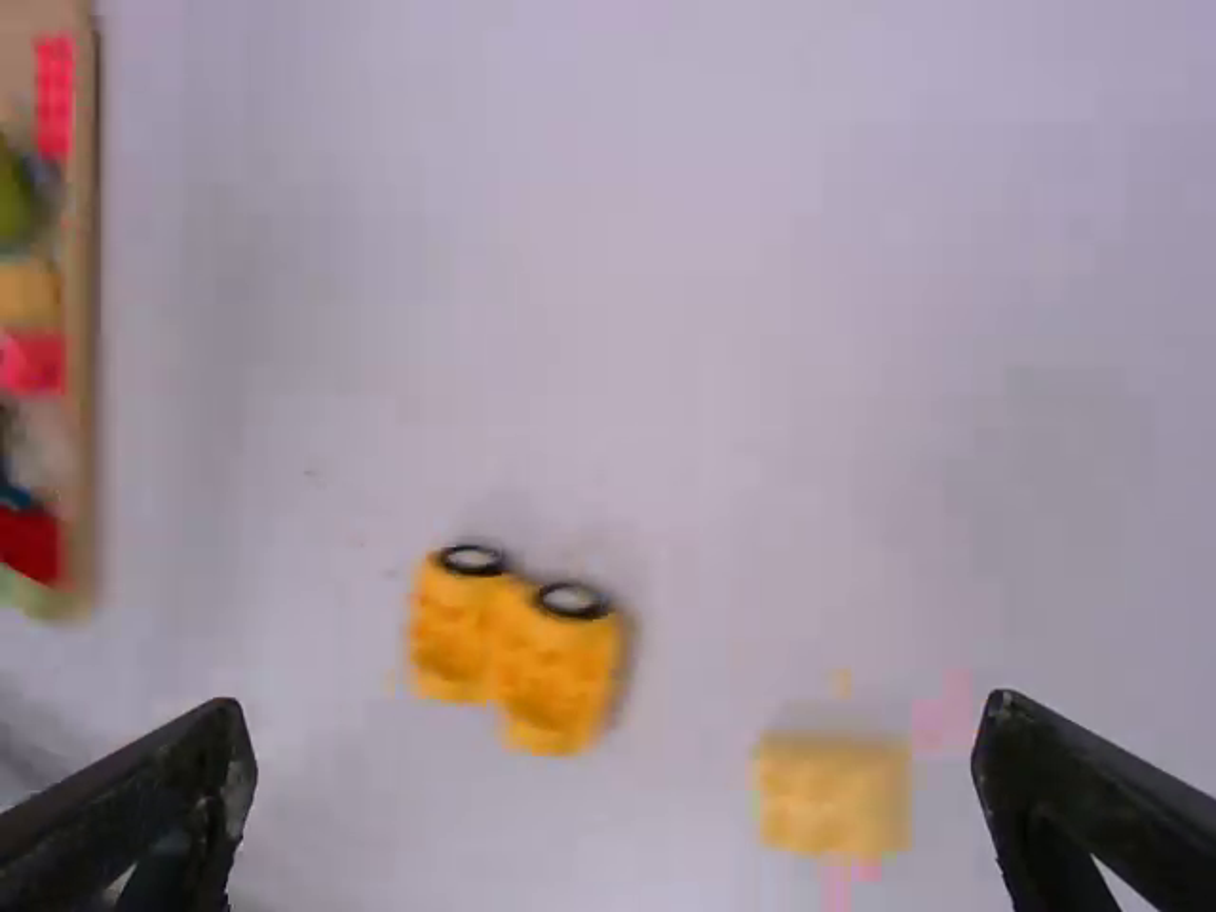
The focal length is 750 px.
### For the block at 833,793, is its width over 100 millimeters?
no

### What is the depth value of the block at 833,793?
252 millimeters

